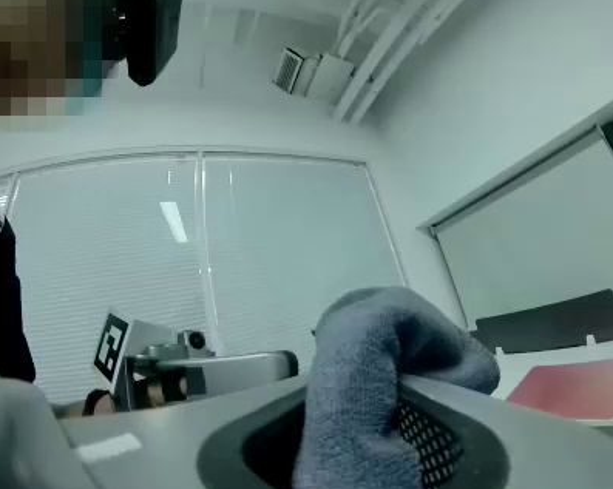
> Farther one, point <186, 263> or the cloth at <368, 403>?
point <186, 263>
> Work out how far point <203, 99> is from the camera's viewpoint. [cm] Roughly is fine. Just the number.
147
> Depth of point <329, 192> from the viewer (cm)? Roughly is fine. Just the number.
146
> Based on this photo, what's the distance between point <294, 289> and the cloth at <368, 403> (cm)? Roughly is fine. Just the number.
112
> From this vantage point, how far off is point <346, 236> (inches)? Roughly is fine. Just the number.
55
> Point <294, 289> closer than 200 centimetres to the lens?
yes
